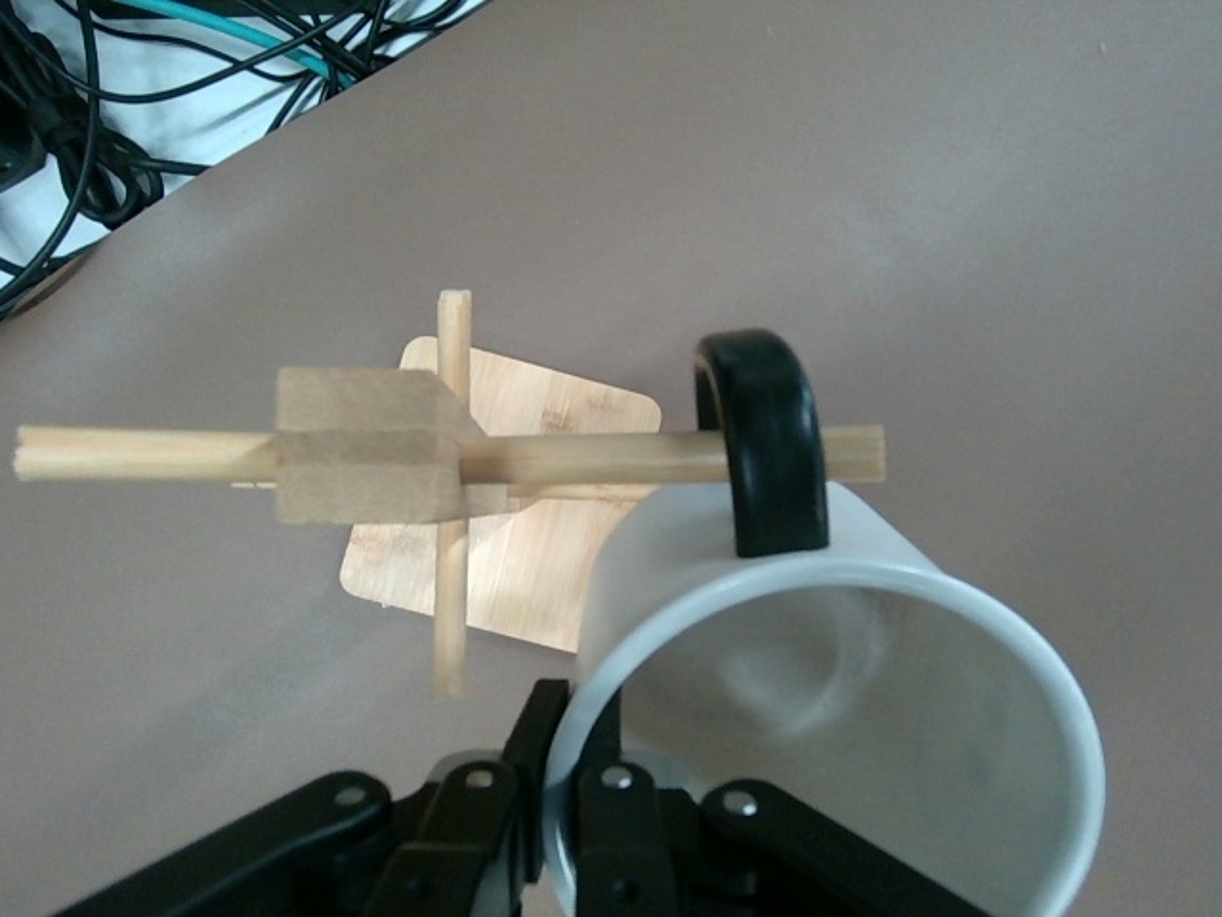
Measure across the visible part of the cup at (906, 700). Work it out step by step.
True size ≈ 8.9 cm
Edge pixels: (574, 698), (1086, 702)
Size in pixels = sqrt((1086 - 574)^2 + (702 - 698)^2) = 512 px
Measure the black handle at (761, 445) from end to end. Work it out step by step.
True size ≈ 3.9 cm
Edge pixels: (743, 331), (779, 552)
Size in pixels = sqrt((779 - 743)^2 + (552 - 331)^2) = 224 px
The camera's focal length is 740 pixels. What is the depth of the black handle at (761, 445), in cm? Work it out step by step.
Depth = focal length * true size / size in pixels = 740 * 3.9 / 224 = 12.9 cm
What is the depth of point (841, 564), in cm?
11.8
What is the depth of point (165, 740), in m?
0.432
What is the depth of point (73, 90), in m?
0.434
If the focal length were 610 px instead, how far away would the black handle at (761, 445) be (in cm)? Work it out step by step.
Depth = focal length * true size / size in pixels = 610 * 3.9 / 224 = 10.6 cm
